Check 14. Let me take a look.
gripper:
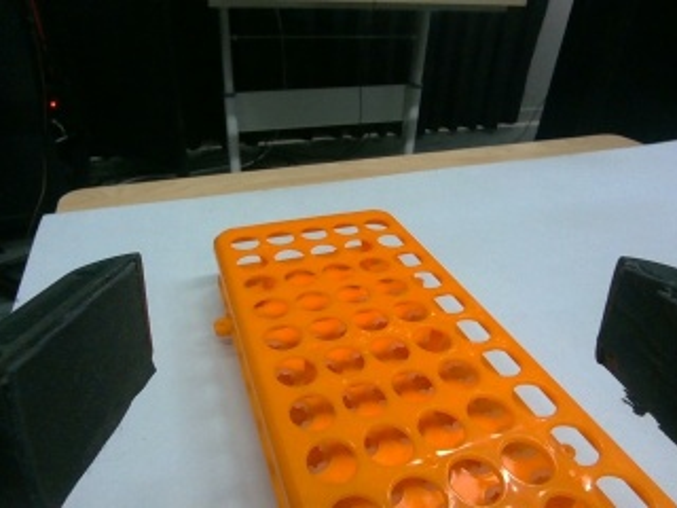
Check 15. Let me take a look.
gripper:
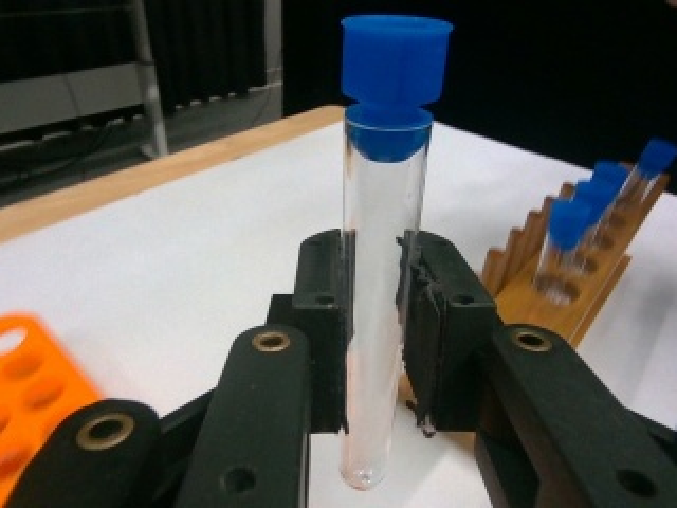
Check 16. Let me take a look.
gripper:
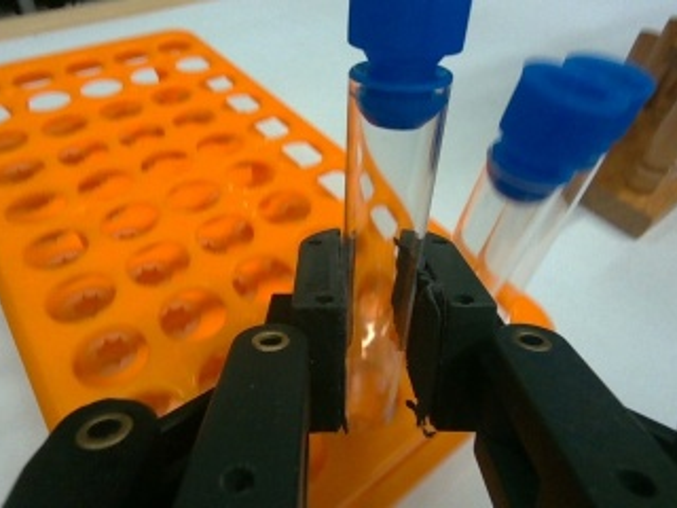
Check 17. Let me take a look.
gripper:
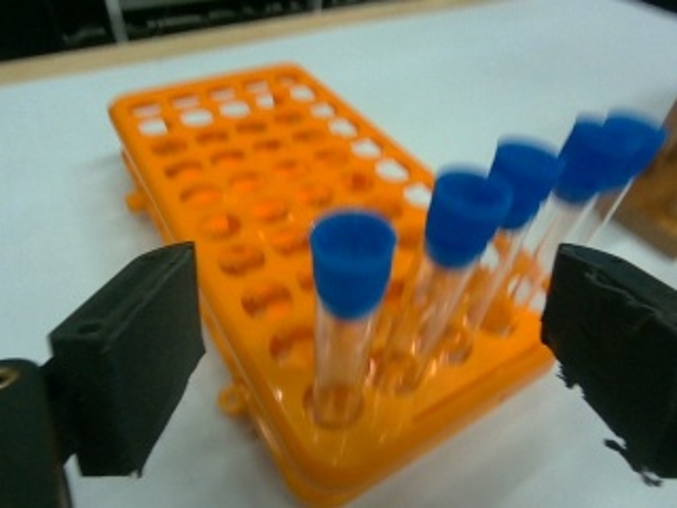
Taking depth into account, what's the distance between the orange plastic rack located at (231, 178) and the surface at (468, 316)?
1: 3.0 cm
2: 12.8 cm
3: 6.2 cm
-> 2
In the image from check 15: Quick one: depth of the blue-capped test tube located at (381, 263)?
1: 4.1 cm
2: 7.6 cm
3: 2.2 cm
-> 2
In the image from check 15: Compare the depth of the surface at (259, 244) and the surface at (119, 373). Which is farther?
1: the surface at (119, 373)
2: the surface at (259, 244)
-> 2
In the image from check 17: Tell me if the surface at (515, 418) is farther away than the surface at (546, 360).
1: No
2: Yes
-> 2
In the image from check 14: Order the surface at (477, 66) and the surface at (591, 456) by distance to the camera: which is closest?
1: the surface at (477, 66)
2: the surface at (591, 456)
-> 2
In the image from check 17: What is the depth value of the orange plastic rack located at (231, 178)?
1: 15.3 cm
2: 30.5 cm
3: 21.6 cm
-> 3
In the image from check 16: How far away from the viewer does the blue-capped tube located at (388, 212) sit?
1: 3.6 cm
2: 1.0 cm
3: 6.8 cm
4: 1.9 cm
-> 3
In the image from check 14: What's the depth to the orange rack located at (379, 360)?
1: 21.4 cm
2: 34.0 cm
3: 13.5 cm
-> 1
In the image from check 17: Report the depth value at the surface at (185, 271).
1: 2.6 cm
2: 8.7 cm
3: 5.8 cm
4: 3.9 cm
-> 2
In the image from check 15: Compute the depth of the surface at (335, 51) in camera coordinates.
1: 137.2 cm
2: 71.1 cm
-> 1
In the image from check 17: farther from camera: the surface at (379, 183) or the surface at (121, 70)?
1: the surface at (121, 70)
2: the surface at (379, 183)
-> 1
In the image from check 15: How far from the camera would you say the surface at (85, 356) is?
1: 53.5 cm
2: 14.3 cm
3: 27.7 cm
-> 3
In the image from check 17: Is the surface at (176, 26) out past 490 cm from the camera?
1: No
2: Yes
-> 1
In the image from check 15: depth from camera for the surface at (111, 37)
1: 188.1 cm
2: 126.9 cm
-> 1
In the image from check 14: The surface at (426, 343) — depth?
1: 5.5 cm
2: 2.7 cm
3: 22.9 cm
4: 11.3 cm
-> 3
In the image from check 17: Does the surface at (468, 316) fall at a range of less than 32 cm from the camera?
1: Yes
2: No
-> 1
